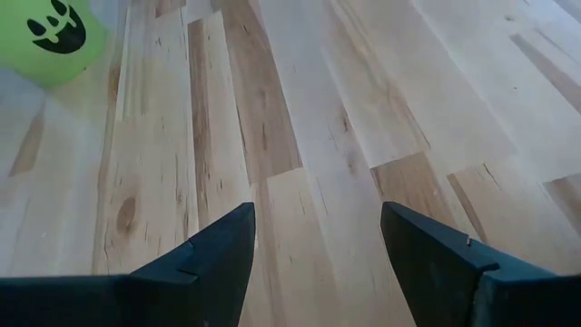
Find the lime green bucket. Give the pixel, then the depth in cm.
(54, 33), 30.9 centimeters
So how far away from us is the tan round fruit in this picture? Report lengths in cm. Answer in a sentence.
I can't answer that: there isn't a tan round fruit in the photo.
